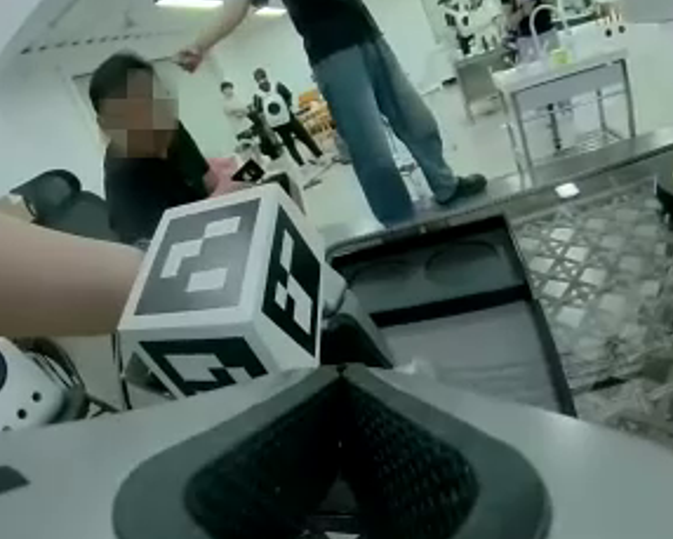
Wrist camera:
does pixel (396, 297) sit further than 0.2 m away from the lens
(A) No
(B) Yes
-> (B)
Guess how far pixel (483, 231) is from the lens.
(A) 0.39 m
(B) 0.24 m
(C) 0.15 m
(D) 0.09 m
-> (A)
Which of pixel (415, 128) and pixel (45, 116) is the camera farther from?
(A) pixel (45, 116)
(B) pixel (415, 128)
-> (A)
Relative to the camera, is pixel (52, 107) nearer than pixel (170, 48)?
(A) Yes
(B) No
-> (A)
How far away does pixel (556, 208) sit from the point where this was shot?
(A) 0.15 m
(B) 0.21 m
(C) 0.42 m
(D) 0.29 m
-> (C)
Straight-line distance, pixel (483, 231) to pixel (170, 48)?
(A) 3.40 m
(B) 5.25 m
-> (B)
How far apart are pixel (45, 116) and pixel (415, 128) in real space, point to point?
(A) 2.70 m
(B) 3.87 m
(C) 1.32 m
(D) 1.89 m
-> (B)
